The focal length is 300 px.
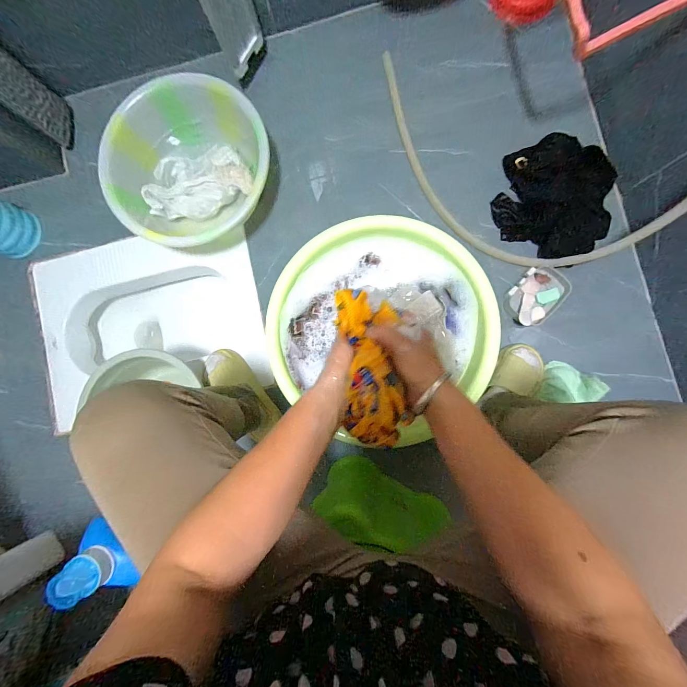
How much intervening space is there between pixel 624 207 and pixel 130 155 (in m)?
1.12

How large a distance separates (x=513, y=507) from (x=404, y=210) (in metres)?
0.64

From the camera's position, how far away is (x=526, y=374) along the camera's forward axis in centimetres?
58.9

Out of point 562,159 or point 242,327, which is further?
point 242,327

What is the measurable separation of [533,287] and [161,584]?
76.6 centimetres

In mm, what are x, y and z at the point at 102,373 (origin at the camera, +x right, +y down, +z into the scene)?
(-520, 65, 647)

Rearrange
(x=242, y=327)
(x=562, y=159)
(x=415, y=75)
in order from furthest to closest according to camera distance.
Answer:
(x=242, y=327), (x=415, y=75), (x=562, y=159)

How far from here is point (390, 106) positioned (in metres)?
0.72

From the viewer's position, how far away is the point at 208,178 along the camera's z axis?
0.69 metres

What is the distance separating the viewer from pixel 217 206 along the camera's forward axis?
701mm

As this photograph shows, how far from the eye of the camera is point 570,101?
26.24 inches

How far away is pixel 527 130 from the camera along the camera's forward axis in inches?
26.89

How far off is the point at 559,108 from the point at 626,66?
118 mm

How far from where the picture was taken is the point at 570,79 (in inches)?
26.29

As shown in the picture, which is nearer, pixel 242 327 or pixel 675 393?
pixel 675 393

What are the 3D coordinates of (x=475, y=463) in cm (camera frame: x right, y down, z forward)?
(12.7, 11.6, 28.9)

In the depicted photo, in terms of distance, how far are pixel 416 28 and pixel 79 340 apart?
3.807ft

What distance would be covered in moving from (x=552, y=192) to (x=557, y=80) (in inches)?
10.34

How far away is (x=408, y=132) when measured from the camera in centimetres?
70.4

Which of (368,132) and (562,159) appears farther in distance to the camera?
(368,132)

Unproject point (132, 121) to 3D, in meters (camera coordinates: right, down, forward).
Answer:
(-0.472, -0.497, 0.671)

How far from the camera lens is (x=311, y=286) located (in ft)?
1.89

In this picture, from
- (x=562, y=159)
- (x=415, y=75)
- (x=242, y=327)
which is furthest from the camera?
(x=242, y=327)
